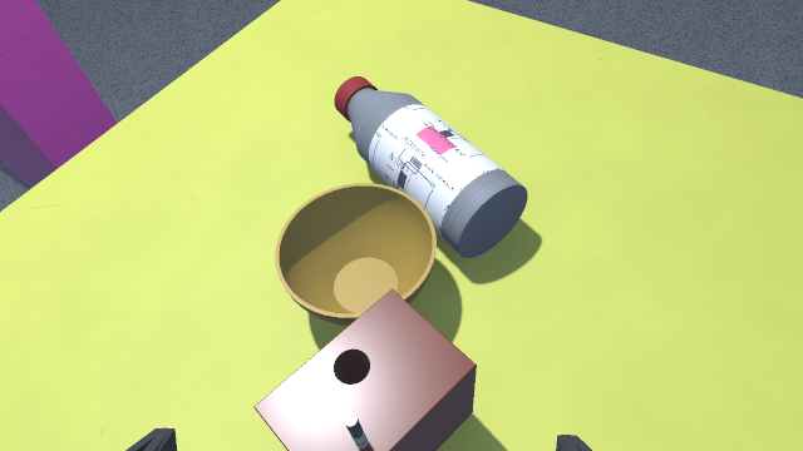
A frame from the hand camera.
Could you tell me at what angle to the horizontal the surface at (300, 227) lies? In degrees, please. About 77 deg.
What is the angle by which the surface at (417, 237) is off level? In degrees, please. About 65 deg.
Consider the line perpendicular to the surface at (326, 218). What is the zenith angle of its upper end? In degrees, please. About 68 deg.
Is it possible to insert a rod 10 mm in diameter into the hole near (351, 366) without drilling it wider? Yes.
